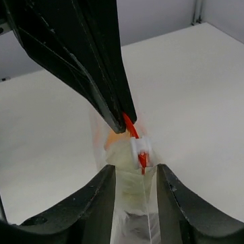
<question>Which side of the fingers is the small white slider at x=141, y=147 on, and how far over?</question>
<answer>right 3 millimetres</answer>
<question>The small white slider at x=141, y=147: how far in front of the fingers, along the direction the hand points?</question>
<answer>~7 millimetres</answer>
